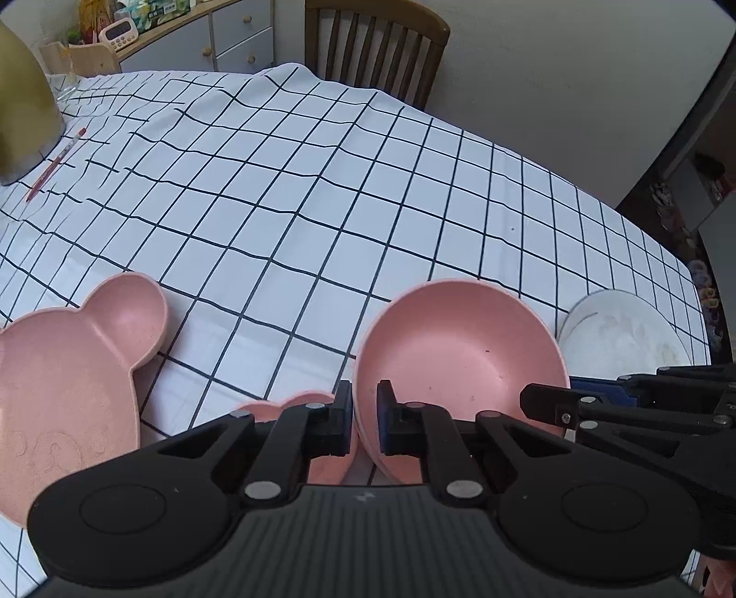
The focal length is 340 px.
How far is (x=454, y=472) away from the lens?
6.4 cm

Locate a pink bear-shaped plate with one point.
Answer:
[60,382]

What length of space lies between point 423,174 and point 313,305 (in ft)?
0.571

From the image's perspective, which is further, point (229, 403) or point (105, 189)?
point (105, 189)

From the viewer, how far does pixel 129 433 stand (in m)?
0.159

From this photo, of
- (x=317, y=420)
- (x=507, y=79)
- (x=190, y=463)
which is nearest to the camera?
(x=190, y=463)

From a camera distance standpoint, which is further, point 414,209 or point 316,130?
point 316,130

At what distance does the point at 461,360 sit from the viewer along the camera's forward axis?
0.624 feet

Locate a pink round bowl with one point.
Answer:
(460, 354)

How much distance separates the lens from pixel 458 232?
28.3 centimetres

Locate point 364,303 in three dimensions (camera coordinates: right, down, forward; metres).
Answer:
(0.000, -0.002, 0.241)

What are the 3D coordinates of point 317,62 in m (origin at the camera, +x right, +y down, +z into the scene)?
(-0.147, -0.768, 0.881)

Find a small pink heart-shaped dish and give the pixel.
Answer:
[333, 469]

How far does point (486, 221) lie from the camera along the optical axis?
29.4 cm

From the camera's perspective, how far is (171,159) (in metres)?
0.287

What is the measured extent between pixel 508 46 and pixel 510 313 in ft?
3.042

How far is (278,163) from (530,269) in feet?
0.810

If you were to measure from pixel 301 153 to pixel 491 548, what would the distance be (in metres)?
0.332

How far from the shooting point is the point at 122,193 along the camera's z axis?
260 millimetres

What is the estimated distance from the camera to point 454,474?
64 millimetres
